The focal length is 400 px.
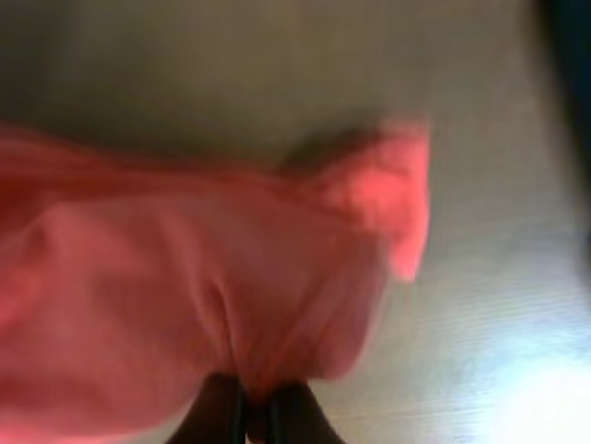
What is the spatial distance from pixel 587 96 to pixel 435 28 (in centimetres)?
7.7

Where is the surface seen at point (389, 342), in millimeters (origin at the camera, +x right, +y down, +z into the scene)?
(49, 64, 218)

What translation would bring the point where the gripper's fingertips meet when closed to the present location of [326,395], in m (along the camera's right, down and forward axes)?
(0.027, 0.060, 0.127)

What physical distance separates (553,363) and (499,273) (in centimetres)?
5.2

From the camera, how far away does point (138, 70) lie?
0.219 metres

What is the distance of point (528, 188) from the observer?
210 mm

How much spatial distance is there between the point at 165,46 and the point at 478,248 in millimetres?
200

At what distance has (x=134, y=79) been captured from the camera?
21.9cm

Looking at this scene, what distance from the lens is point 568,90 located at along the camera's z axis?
0.670 ft

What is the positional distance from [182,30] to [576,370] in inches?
10.68

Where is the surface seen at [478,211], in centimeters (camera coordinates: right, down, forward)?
(9.2, -0.5, 21.2)

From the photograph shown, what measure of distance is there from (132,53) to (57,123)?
0.062m

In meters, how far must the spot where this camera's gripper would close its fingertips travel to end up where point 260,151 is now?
0.143

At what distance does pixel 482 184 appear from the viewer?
211 millimetres

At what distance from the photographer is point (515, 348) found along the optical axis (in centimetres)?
21.5

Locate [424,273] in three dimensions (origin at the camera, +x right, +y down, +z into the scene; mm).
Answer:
(66, 27, 215)

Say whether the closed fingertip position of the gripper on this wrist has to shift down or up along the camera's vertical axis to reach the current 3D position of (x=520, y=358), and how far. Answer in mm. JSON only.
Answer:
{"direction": "down", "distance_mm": 35}

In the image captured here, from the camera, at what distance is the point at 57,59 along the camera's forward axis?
222 mm

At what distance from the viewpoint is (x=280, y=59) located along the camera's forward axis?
0.214 metres

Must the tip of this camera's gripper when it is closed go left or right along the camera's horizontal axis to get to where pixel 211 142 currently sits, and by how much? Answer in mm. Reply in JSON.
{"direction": "left", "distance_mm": 37}

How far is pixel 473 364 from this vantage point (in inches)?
8.52

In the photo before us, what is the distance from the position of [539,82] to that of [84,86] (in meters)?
0.243
